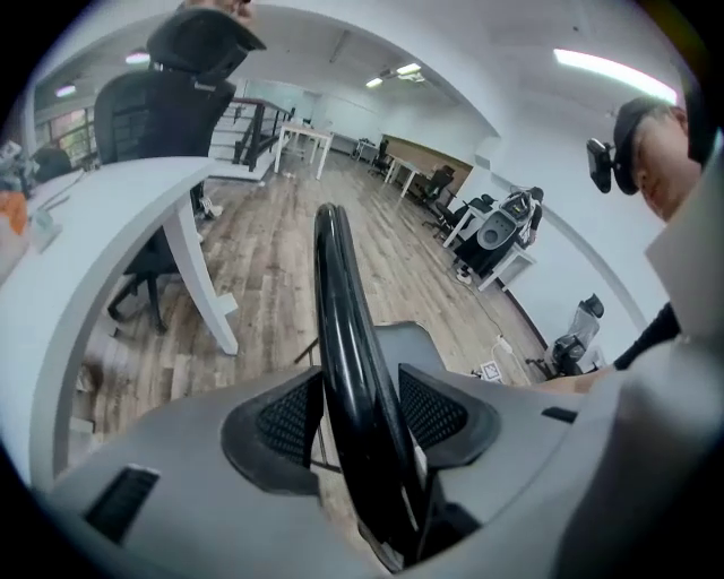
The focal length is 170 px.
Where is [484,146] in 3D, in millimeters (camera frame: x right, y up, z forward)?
(2340, 2618, 2273)

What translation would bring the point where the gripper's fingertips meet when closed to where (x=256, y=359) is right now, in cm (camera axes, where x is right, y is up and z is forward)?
(-49.8, -29.8, 57.0)

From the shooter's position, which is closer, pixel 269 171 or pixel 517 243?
pixel 517 243

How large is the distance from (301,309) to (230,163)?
2610 millimetres

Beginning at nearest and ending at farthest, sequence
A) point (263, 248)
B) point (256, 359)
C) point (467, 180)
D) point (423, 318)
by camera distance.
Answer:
point (256, 359)
point (263, 248)
point (423, 318)
point (467, 180)

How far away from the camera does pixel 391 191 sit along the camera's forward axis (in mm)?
3864

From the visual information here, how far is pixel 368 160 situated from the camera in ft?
18.424

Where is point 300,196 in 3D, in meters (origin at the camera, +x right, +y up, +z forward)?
(-0.789, 1.131, 1.983)

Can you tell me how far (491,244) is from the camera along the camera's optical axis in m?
1.523

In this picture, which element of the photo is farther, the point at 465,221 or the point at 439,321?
the point at 465,221

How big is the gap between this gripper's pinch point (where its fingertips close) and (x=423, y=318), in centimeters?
133.4

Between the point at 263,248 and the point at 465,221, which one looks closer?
the point at 263,248

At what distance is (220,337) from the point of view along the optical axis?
516mm

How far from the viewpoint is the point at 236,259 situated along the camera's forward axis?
3.299 feet

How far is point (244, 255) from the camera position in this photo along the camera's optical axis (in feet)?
3.473

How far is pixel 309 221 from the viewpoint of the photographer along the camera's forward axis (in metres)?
1.660

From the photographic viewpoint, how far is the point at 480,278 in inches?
89.67

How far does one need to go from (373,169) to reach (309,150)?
2136 millimetres

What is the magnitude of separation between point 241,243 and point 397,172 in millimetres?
5163

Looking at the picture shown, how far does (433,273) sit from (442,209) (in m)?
1.478

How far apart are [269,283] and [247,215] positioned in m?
0.884

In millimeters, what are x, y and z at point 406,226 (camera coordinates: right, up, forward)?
(710, 902, 2559)

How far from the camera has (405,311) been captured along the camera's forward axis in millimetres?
1313

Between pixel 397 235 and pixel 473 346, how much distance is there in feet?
5.208

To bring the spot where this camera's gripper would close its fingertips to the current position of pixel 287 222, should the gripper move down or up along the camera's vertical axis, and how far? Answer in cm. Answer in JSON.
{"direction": "up", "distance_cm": 64.6}

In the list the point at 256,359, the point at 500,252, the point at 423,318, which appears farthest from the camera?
the point at 500,252

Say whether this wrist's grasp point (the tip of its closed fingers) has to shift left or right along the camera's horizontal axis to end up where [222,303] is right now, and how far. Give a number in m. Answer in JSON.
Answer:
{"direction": "left", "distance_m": 0.762}
